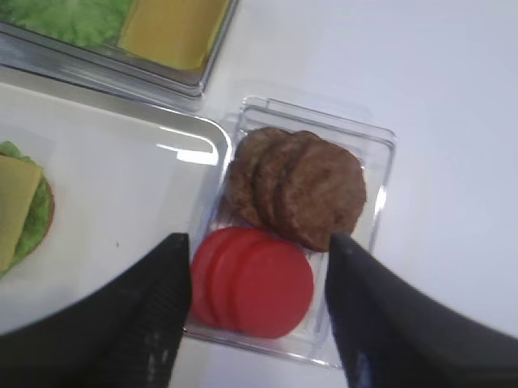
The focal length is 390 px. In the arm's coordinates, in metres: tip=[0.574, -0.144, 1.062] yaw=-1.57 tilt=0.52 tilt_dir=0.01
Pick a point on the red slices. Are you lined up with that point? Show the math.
Red slices: at (255, 284)
Where the gripper would land: (258, 247)
Offset right in the image: about -0.002 m
Offset up in the image: about -0.028 m
Image right, in the arm's axes = (cos(yaw), sin(yaw)) = (cos(-1.57), sin(-1.57)) = (0.001, -1.000)
Image up, in the arm's axes = (-sin(yaw), cos(yaw)) = (1.000, 0.001)
Move = offset right * image right + offset up * image up = -0.002 * (0.001, -1.000) + (-0.028) * (1.000, 0.001) = (-0.028, 0.002) m
Goal = tip + move = (0.574, -0.144) + (-0.028, 0.002) = (0.546, -0.142) m
Length of the move = sqrt((-0.028)^2 + 0.002^2) = 0.028 m
Lined up (within 0.02 m)? 0.028 >= 0.02, so no
